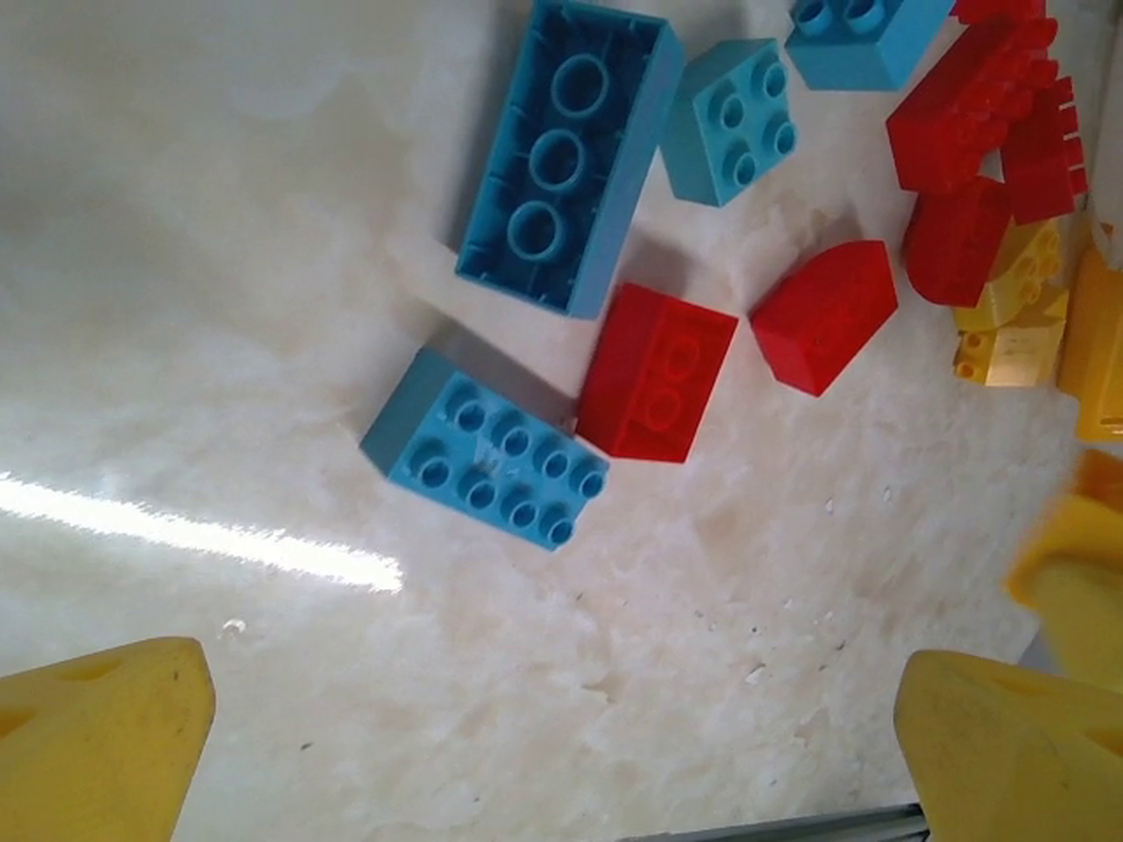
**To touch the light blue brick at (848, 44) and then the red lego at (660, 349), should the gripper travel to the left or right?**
left

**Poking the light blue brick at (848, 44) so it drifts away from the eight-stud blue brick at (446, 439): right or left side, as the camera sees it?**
left

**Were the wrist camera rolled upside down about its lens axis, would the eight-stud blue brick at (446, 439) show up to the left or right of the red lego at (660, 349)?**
right

